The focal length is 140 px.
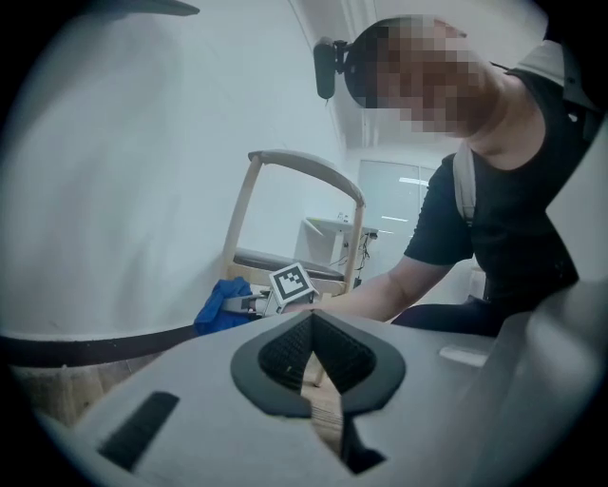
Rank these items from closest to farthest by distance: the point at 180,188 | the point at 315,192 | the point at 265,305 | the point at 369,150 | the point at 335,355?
the point at 335,355 < the point at 265,305 < the point at 180,188 < the point at 315,192 < the point at 369,150

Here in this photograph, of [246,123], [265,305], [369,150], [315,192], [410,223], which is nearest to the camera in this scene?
[265,305]

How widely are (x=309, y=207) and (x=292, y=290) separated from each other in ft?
3.59

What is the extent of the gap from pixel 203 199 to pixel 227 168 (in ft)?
0.53

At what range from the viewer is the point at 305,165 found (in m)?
0.30

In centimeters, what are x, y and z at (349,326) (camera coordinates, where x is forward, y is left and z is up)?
(8.0, -2.6, -5.2)

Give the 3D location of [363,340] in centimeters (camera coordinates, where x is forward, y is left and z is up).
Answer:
(6.4, -2.9, -5.1)

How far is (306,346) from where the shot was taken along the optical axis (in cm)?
9.4

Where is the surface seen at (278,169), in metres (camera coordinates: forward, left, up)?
(0.794, 0.172, 0.441)

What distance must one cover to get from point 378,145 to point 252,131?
2.59m

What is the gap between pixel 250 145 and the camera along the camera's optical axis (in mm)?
565

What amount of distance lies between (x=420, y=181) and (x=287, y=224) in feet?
7.64

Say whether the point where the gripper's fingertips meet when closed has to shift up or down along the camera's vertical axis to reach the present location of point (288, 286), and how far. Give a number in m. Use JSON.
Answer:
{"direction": "down", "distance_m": 0.028}

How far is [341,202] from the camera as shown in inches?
81.89

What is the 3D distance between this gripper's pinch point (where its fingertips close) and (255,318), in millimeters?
196

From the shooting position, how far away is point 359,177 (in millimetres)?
2228

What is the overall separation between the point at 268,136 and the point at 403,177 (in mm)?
2275

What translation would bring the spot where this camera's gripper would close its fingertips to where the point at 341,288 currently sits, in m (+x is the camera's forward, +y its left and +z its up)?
(0.303, -0.093, -0.082)

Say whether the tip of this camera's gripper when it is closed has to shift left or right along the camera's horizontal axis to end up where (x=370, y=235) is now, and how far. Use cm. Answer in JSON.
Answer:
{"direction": "right", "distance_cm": 49.6}

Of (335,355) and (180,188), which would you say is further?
(180,188)

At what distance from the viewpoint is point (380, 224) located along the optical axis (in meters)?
2.04

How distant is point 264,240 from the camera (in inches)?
31.45

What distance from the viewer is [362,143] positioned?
7.406 ft

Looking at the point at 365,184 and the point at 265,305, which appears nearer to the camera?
the point at 265,305

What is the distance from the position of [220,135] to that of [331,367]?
0.70 m

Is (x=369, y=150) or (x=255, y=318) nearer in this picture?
(x=255, y=318)

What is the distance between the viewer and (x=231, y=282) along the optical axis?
280 millimetres
